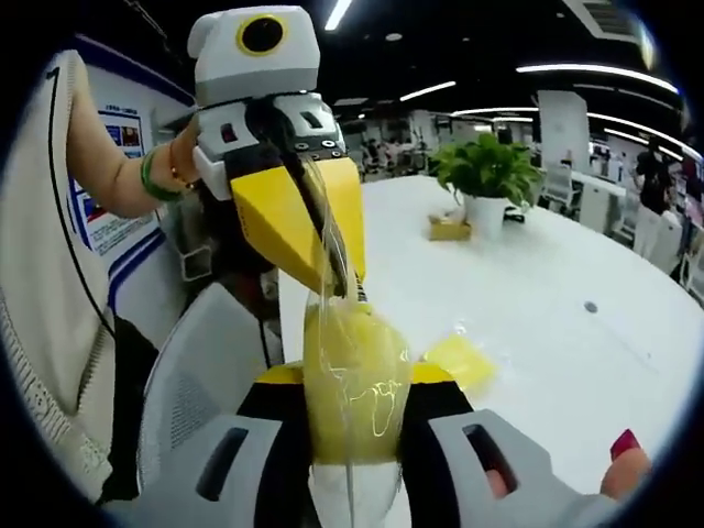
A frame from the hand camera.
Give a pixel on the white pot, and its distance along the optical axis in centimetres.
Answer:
(x=485, y=213), 61 centimeters
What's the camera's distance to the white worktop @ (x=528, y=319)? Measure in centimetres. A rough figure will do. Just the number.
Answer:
33
